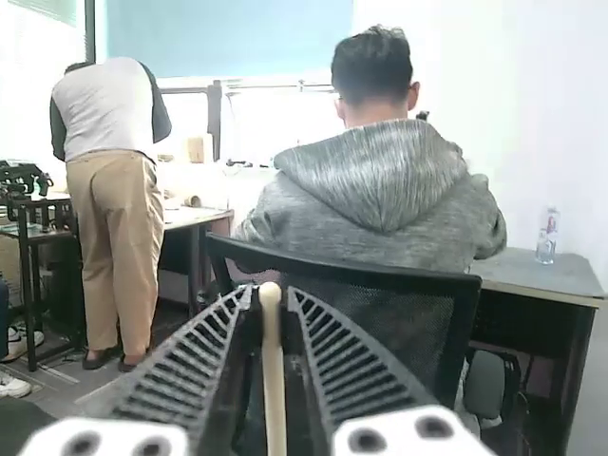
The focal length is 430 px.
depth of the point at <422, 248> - 65.5 centimeters
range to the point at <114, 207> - 170.4 centimeters
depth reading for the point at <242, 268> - 67.8 centimeters
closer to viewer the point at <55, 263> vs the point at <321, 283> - The point at <321, 283>
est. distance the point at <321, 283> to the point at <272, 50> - 177.8 centimeters
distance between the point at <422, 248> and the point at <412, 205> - 6.7 centimeters
